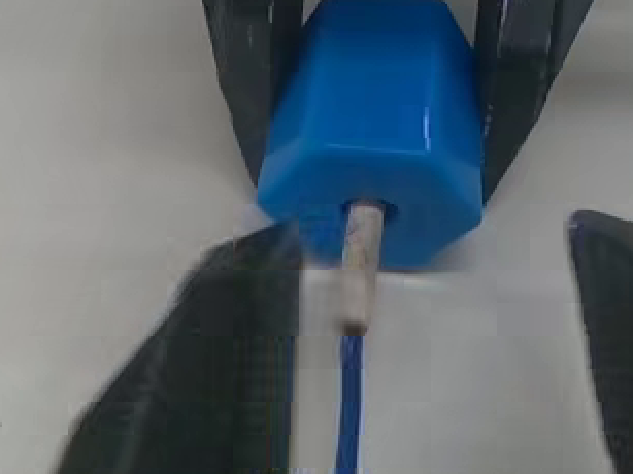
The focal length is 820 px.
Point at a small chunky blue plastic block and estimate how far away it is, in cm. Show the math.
Position in the image: (376, 120)
Edges: (275, 116), (482, 141)
Apparent size = √((482 - 275)² + (141 - 116)²) = 209 px
Physical size ≈ 3.0 cm
Depth = focal length × physical size / apparent size = 820 × 3.0 / 209 = 11.8 cm
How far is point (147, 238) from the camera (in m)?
0.130
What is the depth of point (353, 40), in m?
0.115
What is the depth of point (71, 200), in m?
0.134
